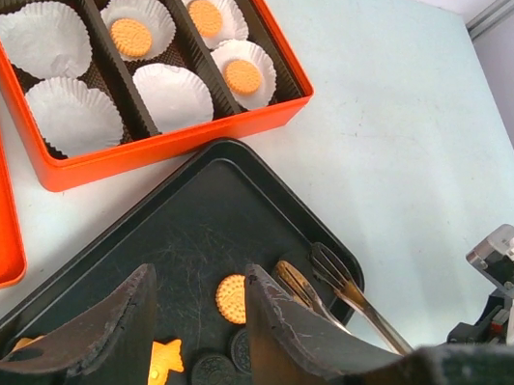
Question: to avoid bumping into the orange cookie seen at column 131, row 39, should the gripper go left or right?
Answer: right

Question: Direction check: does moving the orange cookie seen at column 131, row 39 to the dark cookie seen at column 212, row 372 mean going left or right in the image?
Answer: right

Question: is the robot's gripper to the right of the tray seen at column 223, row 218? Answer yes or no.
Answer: no

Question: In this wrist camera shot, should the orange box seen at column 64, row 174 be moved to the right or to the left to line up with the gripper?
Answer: right

